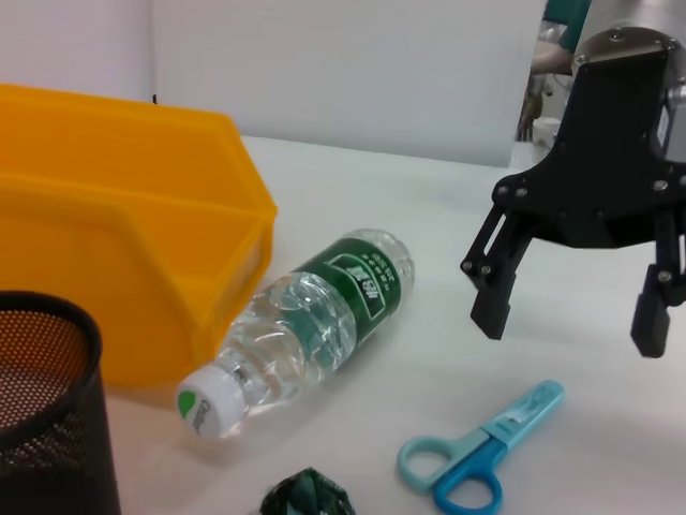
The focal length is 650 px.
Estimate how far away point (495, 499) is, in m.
0.307
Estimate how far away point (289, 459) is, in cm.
32.6
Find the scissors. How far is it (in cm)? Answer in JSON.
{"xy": [471, 461], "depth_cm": 32.4}
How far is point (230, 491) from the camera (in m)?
0.307
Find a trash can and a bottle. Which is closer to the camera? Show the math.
Trash can: pixel (119, 259), depth ≈ 30.8 cm
Bottle: pixel (311, 323), depth ≈ 34.6 cm
Compare the depths: 30.8 < 34.6
Closer to the camera: trash can
